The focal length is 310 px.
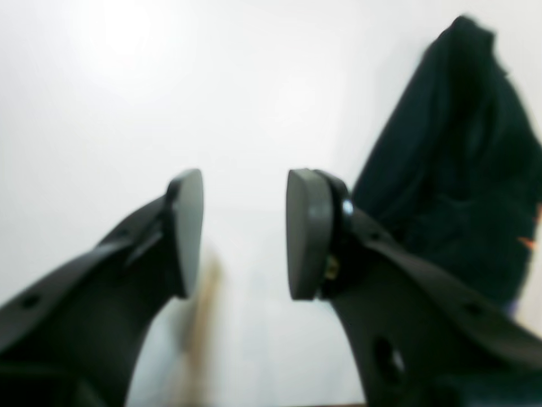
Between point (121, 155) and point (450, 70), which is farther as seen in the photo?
point (450, 70)

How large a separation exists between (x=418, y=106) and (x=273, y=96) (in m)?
0.129

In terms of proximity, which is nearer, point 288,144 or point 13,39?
point 13,39

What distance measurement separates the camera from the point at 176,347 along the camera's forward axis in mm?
150

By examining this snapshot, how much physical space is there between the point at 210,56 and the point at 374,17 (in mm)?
131

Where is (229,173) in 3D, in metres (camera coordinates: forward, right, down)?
(0.163, -0.022, -0.016)

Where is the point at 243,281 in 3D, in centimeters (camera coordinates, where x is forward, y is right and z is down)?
(16.9, -1.6, 4.3)

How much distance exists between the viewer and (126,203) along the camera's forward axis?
0.135 metres

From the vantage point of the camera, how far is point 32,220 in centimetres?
11.6

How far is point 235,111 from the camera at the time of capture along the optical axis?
164 millimetres

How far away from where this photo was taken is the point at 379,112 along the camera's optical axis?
0.224m

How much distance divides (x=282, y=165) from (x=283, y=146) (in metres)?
0.012

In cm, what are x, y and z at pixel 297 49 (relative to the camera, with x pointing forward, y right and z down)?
(18.5, 1.5, -9.1)

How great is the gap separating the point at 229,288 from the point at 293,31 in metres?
0.152

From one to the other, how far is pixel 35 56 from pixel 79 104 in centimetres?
2.3

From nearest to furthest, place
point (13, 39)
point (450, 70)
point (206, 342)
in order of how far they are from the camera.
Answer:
point (13, 39), point (206, 342), point (450, 70)

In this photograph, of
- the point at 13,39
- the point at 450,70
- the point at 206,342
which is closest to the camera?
the point at 13,39

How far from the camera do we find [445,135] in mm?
268

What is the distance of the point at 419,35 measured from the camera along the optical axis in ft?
0.804

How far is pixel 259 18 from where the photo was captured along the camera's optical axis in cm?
17.0

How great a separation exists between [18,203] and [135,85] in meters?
0.070

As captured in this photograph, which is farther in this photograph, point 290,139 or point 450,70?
point 450,70

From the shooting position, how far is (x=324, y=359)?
205mm
